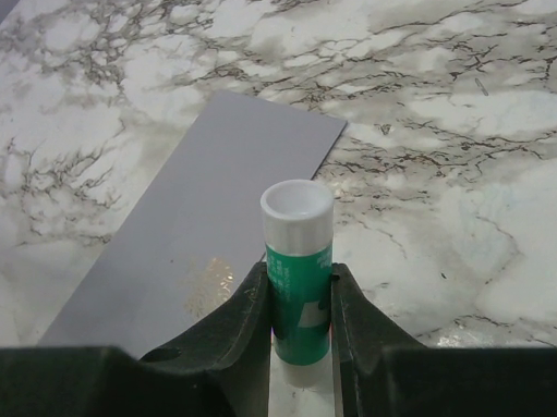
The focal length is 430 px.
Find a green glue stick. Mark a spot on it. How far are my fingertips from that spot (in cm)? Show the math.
Where the fingertips would meet: at (303, 275), depth ≈ 14.9 cm
Green glue stick: at (298, 206), depth ≈ 11.2 cm
Ahead = object depth − fingertip depth = 11.2 − 14.9 = -3.7 cm
Right of the fingertips ≈ 0.0 cm
Down from the fingertips ≈ -2.3 cm
Straight-line distance = √(ahead² + right² + down²) = √((-3.7)² + 0.0² + (-2.3)²) = 4.4 cm
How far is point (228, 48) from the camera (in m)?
0.31
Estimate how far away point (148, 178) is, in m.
0.28
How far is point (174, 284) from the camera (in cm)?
22.4
